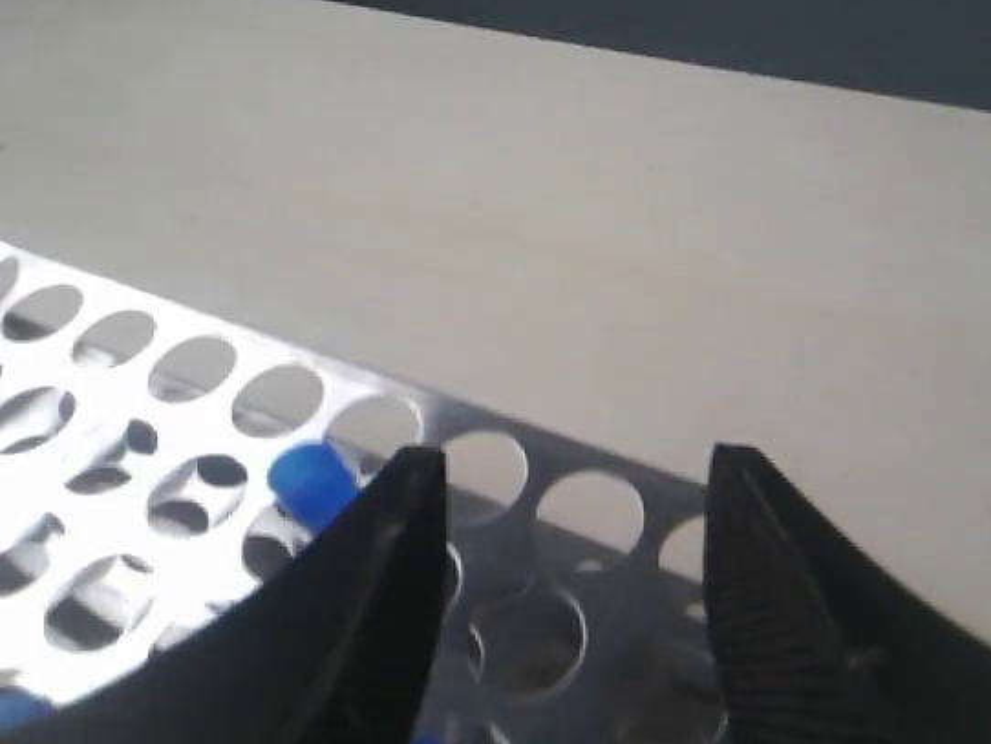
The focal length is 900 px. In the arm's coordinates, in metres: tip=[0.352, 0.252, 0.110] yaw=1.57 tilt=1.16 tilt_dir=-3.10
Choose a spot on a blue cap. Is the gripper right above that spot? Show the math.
Blue cap: pixel (313, 483)
Where the gripper would land: (602, 657)
Gap right in the image ≈ -0.043 m
Gap up in the image ≈ 0.015 m
Image right, in the arm's axes = (cos(yaw), sin(yaw)) = (cos(1.57), sin(1.57)) = (0.001, 1.000)
Image up, in the arm's axes = (-sin(yaw), cos(yaw)) = (-1.000, 0.001)
Move = gap right × image right + gap up × image up = -0.043 × (0.001, 1.000) + 0.015 × (-1.000, 0.001) = (-0.015, -0.043) m
Target = tip + move = (0.352, 0.252) + (-0.015, -0.043) = (0.337, 0.209) m
Length of the move = √((-0.015)² + (-0.043)²) = 0.046 m
Lined up (within 0.02 m)? 0.046 ≥ 0.02, so no
